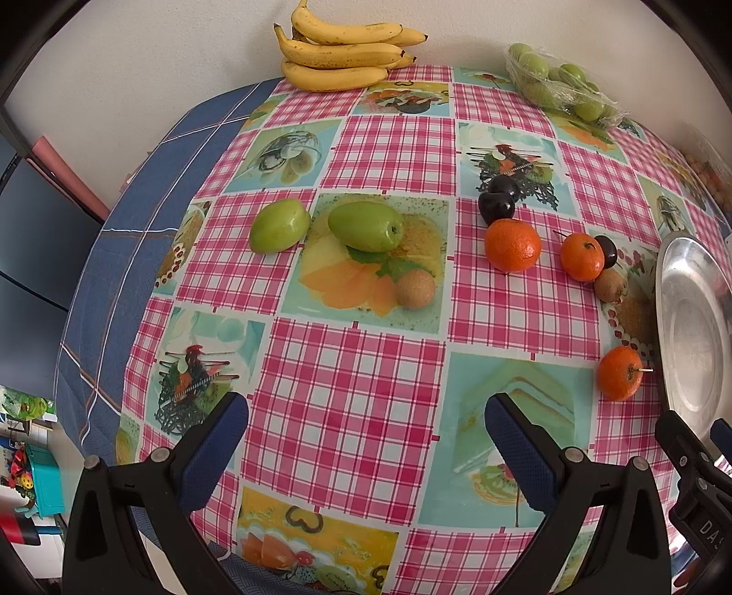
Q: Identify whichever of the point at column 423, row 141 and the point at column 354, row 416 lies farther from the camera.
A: point at column 423, row 141
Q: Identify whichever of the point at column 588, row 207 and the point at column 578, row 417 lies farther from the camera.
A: point at column 588, row 207
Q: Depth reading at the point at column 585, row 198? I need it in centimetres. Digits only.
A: 19.4
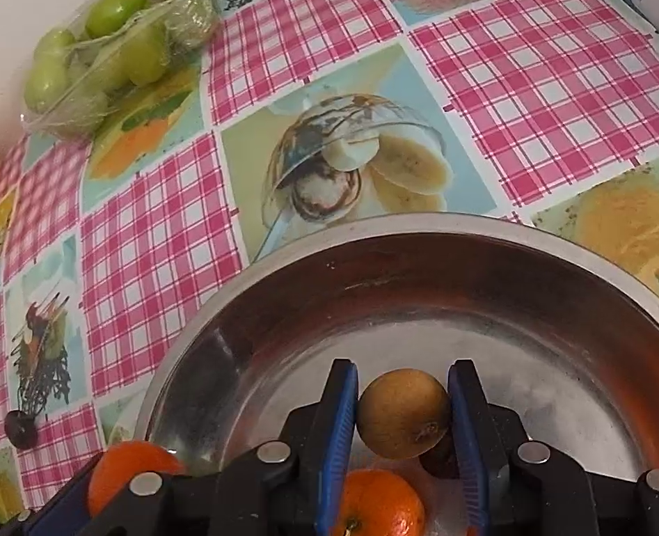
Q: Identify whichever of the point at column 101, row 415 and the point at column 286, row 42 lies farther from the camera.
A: point at column 286, row 42
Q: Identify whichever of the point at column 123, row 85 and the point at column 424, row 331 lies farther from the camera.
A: point at column 123, row 85
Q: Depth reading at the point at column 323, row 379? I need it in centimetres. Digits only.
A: 17.0
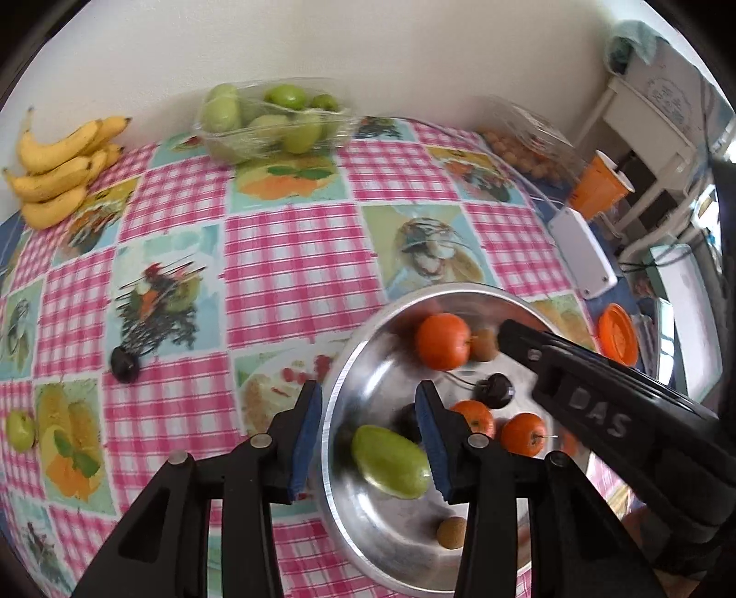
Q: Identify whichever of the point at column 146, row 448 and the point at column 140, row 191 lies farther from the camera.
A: point at column 140, row 191
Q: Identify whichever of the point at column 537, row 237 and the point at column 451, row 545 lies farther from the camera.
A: point at column 537, row 237
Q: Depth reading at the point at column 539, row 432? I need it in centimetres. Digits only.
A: 16.5
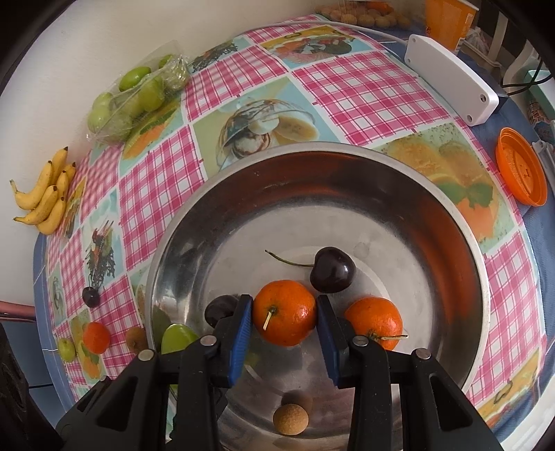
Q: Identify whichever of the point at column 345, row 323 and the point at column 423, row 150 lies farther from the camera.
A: point at column 423, row 150
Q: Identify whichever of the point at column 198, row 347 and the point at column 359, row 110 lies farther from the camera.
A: point at column 359, row 110
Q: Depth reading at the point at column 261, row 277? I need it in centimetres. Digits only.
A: 14.8
